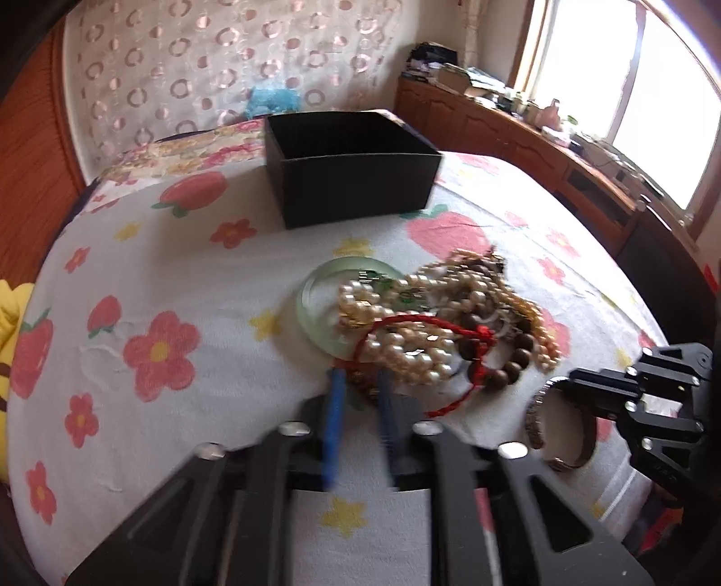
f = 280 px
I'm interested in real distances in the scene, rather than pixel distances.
**Question:** dist the spot at <521, 99> to the spot at <458, 162>? No need to be exact.
**Answer:** 162cm.

**Question:** Is the spot at <454, 77> in front of the spot at <458, 162>, as seen from the camera? True or false?
**Answer:** False.

**Question:** Need depth of the spot at <412, 450> from the camera. No need to be exact.
**Answer:** 7cm.

**Question:** Need to know if the spot at <324, 479> is further from the camera than the spot at <521, 99>. True or false?
**Answer:** False.

**Question:** Okay, the spot at <286, 457> versus the spot at <324, 86>: which one's closer to the camera?
**Answer:** The spot at <286, 457>.

